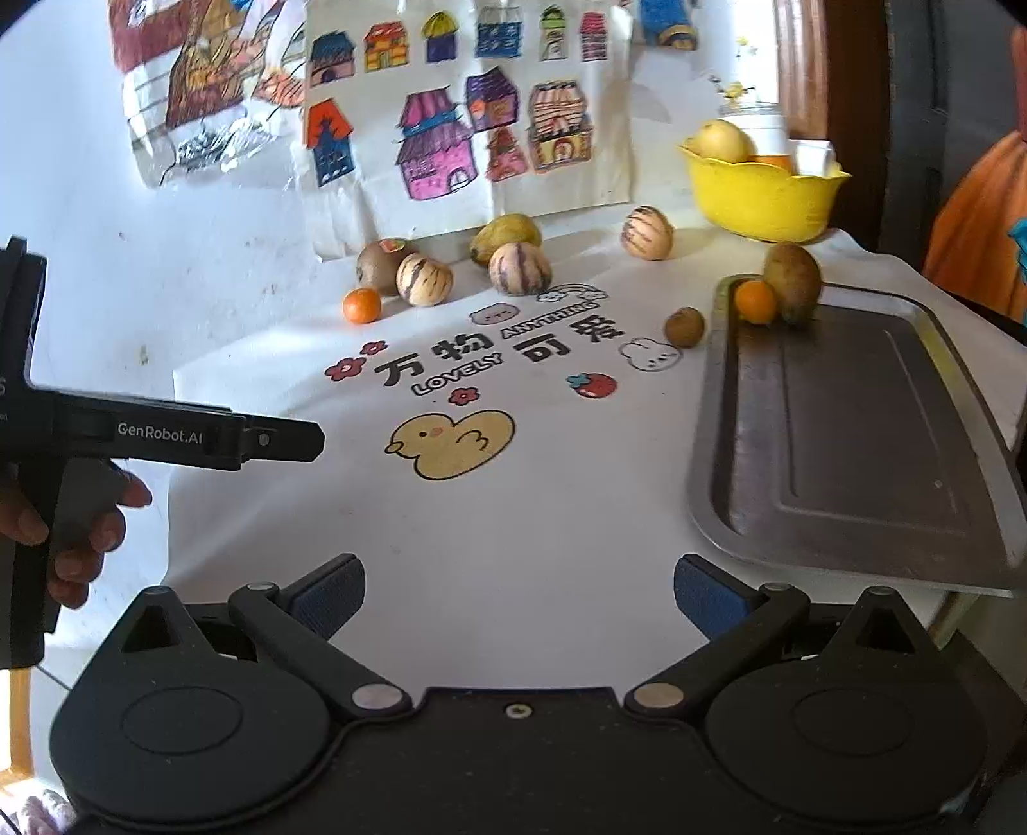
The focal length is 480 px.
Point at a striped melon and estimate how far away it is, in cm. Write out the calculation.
Position in the image: (518, 268)
Opposite edges: (489, 269), (551, 269)
Size in the image = 551 - 489 = 62 px
Actual size ~ 5.2 cm
Depth = focal length * actual size / size in the image = 480 * 5.2 / 62 = 40.3 cm
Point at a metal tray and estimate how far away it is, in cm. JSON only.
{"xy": [850, 444], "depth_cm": 22.3}
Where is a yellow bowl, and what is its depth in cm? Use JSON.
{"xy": [761, 201], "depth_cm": 41.2}
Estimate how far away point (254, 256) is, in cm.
37.2
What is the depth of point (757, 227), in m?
0.44
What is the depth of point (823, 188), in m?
0.38
